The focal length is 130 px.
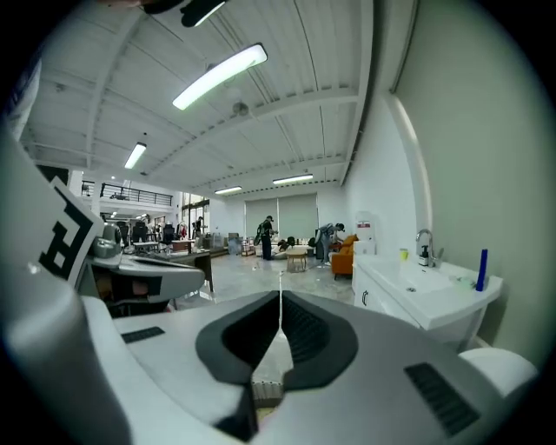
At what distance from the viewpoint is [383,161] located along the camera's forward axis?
1296mm

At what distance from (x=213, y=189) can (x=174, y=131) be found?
9.206 ft

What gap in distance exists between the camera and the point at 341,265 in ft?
8.112

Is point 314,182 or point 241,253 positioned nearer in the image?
point 314,182

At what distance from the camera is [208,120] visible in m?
1.631

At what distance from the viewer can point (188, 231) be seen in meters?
4.768

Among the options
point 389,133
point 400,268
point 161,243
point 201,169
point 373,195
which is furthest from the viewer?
point 161,243

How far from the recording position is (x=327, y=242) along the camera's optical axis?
3.536 metres

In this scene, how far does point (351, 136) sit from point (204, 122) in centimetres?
258.5

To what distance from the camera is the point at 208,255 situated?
6.961ft

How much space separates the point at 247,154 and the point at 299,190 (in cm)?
250.6

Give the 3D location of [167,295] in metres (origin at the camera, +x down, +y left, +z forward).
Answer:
(0.063, 0.106, 0.090)

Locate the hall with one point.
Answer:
(266, 234)

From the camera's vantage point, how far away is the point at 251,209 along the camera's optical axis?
520.6cm

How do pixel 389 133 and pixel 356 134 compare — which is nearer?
pixel 389 133

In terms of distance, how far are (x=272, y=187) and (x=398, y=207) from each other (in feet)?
14.733

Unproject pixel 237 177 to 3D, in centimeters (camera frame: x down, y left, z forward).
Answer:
(-162.1, 141.8, 396.6)

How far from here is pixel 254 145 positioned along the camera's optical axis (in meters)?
2.523
